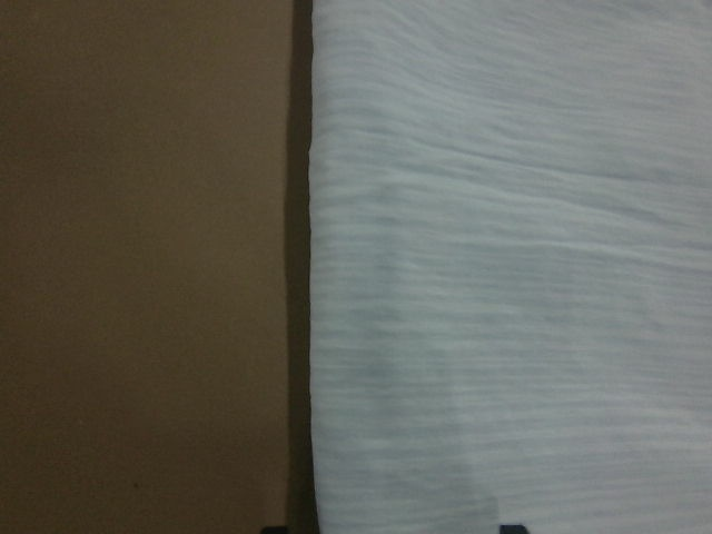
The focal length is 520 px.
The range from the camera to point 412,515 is 150 millimetres.
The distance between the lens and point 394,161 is 165 millimetres.
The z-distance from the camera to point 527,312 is 173 millimetres.
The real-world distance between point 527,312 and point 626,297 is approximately 42 millimetres.
